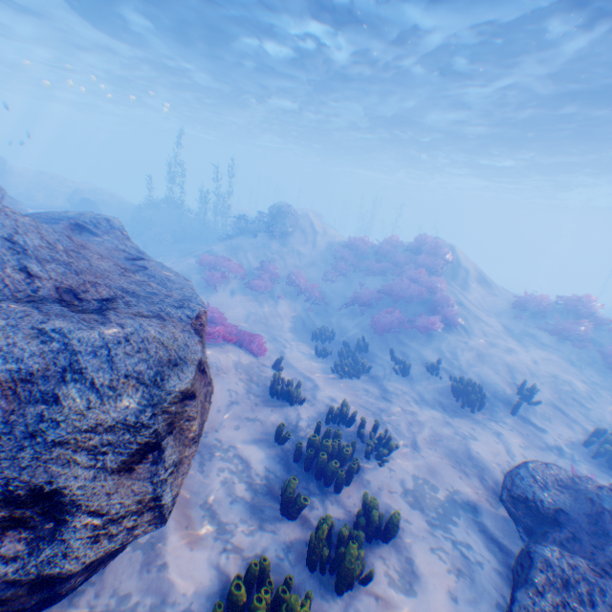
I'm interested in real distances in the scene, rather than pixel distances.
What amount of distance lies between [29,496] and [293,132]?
1597 inches

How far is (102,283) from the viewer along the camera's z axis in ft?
15.4

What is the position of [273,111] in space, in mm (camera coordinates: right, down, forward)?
(-3077, -18691, 29391)

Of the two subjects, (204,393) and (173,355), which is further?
(204,393)

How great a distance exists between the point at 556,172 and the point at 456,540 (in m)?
37.9

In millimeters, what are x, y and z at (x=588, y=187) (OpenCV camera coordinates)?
(31281, -13074, 33875)

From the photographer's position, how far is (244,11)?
46.9 ft

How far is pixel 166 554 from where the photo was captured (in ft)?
12.8

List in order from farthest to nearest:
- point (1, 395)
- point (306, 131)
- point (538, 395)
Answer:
point (306, 131) → point (538, 395) → point (1, 395)

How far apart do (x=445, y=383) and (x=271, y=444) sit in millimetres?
7078

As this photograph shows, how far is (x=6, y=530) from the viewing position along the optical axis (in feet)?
7.75

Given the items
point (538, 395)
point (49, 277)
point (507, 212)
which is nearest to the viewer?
point (49, 277)

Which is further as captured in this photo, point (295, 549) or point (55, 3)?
point (55, 3)

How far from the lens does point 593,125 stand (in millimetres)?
18578

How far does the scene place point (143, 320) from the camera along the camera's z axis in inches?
155

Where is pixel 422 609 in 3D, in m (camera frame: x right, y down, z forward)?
(1.49, 3.90, 3.94)

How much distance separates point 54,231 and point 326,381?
8440 millimetres

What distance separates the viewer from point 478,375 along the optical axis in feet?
36.3

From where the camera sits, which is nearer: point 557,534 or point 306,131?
point 557,534

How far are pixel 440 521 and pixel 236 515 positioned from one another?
12.0ft

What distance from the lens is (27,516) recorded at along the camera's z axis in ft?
8.07

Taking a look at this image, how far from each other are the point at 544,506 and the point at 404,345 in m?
8.03

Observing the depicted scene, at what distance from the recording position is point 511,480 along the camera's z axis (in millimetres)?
5684
